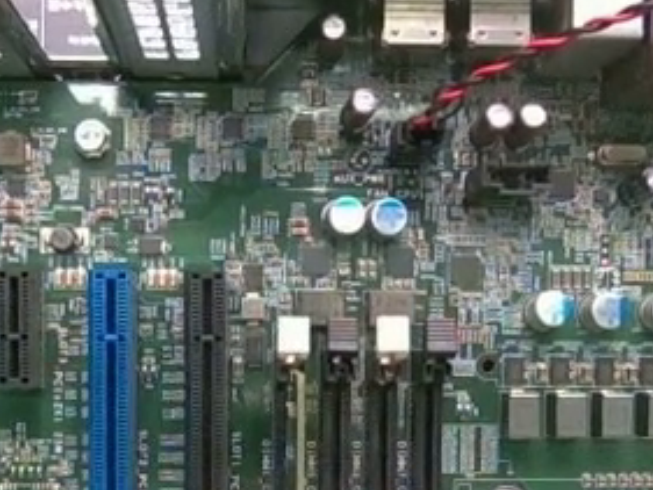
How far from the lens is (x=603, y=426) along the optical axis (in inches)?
7.94

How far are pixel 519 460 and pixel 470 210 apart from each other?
0.058 metres

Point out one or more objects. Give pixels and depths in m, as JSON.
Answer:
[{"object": "motherboard", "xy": [224, 179], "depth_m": 0.207}]

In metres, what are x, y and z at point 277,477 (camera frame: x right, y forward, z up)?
(-0.011, 0.199, -0.052)

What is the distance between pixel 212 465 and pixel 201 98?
3.21 inches

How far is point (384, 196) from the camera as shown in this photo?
0.686ft

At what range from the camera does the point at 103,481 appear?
7.49 inches

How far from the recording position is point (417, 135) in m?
0.195

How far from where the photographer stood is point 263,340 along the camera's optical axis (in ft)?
0.665

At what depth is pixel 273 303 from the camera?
8.05 inches

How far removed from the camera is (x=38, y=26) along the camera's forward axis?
17.7 centimetres

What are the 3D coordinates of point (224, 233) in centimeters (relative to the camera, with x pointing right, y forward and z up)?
(-2.3, 20.5, 0.2)

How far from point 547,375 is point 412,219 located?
0.046m

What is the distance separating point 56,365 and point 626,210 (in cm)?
13.3

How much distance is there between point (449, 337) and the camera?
7.41 inches
